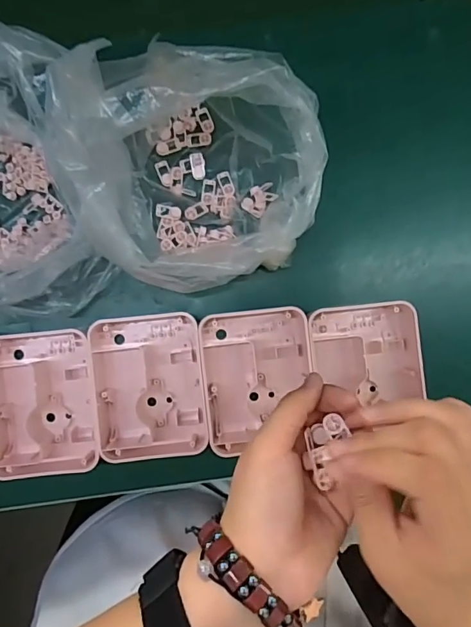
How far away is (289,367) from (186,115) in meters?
0.26

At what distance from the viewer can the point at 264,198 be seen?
42.7 cm

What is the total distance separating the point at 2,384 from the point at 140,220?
0.20 metres

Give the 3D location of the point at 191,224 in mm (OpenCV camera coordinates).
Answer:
(-42, -86, 434)

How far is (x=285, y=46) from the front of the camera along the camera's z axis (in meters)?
0.48

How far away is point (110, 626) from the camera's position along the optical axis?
222mm

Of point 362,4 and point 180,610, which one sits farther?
point 362,4

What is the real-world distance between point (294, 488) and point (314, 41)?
45.3 cm

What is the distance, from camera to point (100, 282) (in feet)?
1.41

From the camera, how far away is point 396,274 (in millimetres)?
452

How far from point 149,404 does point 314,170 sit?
0.26 metres

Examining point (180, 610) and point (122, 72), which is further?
point (122, 72)

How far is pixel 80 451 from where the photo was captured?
42.7 cm

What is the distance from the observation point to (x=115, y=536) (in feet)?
1.37

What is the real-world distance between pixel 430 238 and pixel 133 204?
0.29 metres

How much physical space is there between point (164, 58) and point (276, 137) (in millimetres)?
106

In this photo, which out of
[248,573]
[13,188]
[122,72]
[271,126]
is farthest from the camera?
[13,188]

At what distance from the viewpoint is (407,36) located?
45.0cm

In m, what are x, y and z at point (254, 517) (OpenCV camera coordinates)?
(0.009, 0.100, 0.220)

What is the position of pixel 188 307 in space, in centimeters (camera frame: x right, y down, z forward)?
(-4.6, -0.6, 44.8)

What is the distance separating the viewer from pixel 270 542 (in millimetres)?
215

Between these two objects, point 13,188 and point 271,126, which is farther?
point 13,188

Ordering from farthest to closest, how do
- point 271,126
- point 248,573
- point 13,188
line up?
1. point 13,188
2. point 271,126
3. point 248,573
